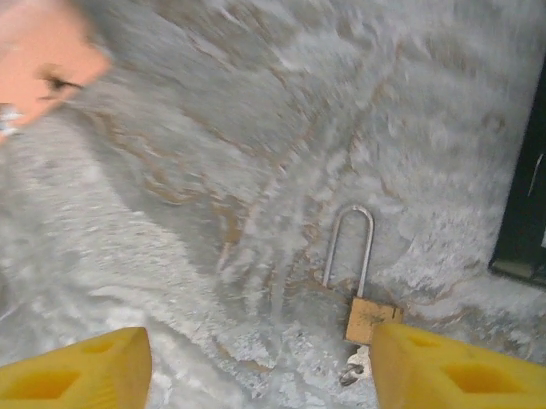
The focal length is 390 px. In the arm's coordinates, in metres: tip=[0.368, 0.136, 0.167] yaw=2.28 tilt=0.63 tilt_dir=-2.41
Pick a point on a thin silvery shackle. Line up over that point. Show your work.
Thin silvery shackle: at (350, 247)
Where the gripper would land: (265, 295)
Error right in the image ≈ 0.052 m
Error up in the image ≈ 0.029 m
Image right, in the arm's axes = (cos(yaw), sin(yaw)) = (cos(2.28), sin(2.28)) = (-0.651, 0.759)
Image up, in the arm's axes = (-sin(yaw), cos(yaw)) = (-0.759, -0.651)
Move = error right · image right + error up · image up = 0.052 · (-0.651, 0.759) + 0.029 · (-0.759, -0.651) = (-0.056, 0.021) m
Target = tip + move = (0.368, 0.136) + (-0.056, 0.021) = (0.312, 0.157) m
Length of the move = √((-0.056)² + 0.021²) = 0.060 m
Lined up before the move (within 0.02 m)? 0.060 ≥ 0.02, so no
